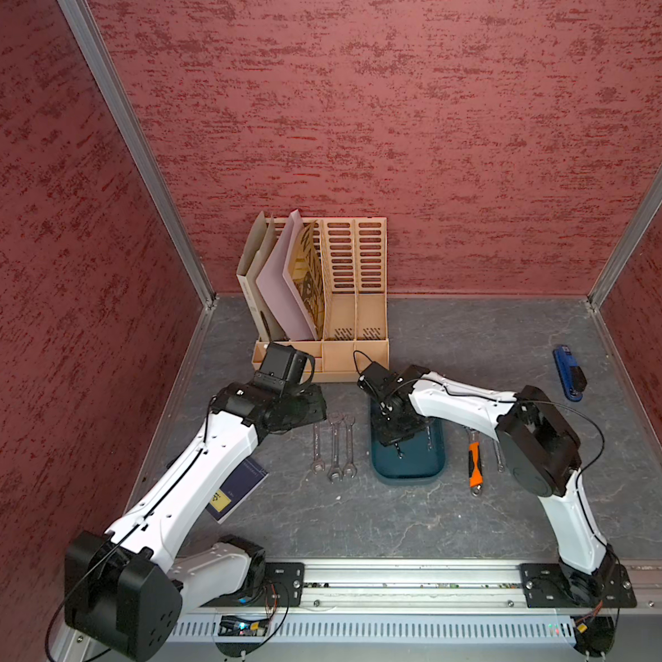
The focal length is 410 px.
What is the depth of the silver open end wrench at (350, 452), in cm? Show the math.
Actual size: about 11.2 cm
Endpoints: (350, 427), (350, 477)
Apparent size = 477 - 427 = 50 px
Depth = focal length * actual size / apparent size = 410 * 11.2 / 50 = 91.8 cm
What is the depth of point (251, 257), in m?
0.88
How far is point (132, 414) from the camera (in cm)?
90.4
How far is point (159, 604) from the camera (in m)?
0.41
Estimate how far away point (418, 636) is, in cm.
71.2
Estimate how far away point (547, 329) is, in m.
1.16
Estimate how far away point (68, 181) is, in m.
0.72
